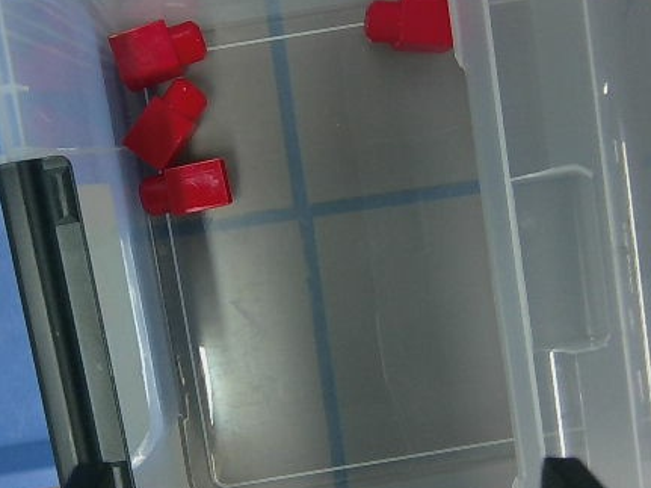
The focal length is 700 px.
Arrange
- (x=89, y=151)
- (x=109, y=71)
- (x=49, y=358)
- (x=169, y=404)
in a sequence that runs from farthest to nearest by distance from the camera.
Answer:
(x=169, y=404) > (x=109, y=71) > (x=89, y=151) > (x=49, y=358)

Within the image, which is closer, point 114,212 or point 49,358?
point 49,358

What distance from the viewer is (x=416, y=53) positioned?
47.9 cm

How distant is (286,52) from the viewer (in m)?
0.47

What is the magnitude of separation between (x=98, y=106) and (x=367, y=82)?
180 mm

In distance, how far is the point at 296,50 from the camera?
0.47m

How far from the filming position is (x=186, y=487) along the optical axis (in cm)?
49.7

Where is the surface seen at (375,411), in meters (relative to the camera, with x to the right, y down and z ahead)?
(0.035, 0.119, 0.505)

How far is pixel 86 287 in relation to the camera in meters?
0.31

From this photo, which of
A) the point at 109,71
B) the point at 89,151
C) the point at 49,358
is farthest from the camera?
the point at 109,71

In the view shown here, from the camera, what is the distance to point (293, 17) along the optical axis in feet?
1.53

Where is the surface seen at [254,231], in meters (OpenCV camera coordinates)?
(-0.049, -0.008, 0.483)

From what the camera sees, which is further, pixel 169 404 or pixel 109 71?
pixel 169 404

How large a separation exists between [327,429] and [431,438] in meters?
0.07

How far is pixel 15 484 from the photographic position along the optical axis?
46.6 centimetres

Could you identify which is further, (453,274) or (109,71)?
(453,274)

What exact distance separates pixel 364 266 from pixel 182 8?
0.21 m

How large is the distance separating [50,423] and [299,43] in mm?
291

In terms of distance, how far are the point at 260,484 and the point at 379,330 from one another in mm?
139

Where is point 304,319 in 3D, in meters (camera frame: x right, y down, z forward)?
(-0.015, 0.053, 0.493)

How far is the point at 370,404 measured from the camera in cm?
50.4

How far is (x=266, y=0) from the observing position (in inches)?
17.19

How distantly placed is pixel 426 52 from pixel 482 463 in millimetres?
292
